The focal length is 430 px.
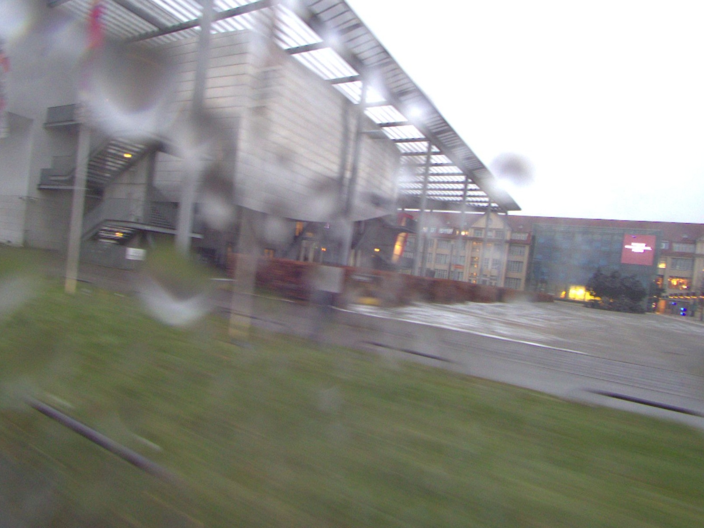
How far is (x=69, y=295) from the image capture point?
9424mm

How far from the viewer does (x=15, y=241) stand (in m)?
28.9

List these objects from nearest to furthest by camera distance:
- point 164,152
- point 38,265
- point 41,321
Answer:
point 41,321 < point 38,265 < point 164,152

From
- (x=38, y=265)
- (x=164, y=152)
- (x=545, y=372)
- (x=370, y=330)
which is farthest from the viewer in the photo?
(x=164, y=152)

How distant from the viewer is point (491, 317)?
19025 millimetres

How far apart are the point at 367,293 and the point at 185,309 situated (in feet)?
13.9

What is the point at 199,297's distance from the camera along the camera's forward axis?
1303 centimetres

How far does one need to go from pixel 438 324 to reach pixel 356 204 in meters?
25.3

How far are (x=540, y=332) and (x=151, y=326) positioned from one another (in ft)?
42.4

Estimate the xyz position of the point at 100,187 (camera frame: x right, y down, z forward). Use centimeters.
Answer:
(-1418, -418, 2400)

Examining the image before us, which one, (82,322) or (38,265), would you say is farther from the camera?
(38,265)

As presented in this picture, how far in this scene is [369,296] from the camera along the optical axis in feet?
35.0

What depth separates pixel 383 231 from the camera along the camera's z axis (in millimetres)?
50896

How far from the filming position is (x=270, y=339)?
24.4ft

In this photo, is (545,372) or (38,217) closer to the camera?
(545,372)

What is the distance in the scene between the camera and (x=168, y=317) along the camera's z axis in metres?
7.98

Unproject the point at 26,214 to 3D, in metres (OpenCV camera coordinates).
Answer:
(-21.90, -3.17, 28.31)

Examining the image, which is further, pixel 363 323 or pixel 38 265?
pixel 38 265

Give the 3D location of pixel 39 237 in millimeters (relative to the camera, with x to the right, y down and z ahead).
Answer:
(-21594, -1762, 29111)

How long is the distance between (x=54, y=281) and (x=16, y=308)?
5.07 m

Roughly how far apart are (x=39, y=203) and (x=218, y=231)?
54.4ft

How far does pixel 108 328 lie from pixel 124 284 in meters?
8.55

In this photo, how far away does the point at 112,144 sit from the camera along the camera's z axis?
23.9 m
